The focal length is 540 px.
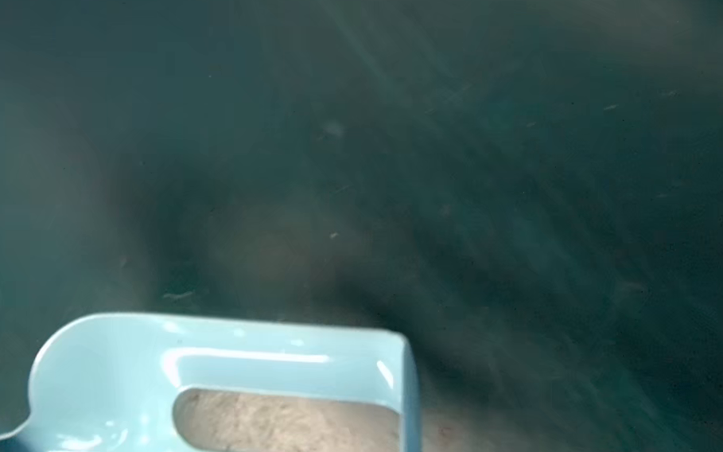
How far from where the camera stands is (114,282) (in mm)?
219

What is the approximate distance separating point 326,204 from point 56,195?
5.03 inches

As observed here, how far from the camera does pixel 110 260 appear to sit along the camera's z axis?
0.726 feet

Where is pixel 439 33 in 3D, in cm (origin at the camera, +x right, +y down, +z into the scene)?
(2.7, -6.0, 17.9)

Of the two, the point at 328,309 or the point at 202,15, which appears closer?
the point at 328,309

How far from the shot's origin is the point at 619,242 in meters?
0.15

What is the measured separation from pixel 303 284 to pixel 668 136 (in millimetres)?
123

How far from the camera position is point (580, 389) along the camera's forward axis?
15.2cm

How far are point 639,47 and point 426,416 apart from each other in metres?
0.12

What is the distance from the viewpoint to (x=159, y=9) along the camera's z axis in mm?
225

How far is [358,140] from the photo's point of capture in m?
0.19

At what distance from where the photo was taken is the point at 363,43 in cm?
18.9

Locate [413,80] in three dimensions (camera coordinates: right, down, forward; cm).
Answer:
(1.8, -4.6, 18.1)

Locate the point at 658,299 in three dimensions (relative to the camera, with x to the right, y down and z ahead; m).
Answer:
(0.084, 0.019, 0.147)

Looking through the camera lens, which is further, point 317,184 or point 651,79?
point 317,184

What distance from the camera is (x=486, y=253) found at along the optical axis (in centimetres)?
16.6

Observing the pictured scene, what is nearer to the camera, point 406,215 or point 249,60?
point 406,215

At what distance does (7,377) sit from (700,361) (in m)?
0.26

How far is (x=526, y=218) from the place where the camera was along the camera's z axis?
163 mm

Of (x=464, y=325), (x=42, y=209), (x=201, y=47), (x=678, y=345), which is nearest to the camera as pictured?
(x=678, y=345)

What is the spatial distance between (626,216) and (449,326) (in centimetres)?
6.1

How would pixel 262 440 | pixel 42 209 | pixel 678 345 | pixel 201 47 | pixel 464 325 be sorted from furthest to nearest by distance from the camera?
pixel 42 209 > pixel 201 47 > pixel 262 440 > pixel 464 325 > pixel 678 345

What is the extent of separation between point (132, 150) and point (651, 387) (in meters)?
0.20
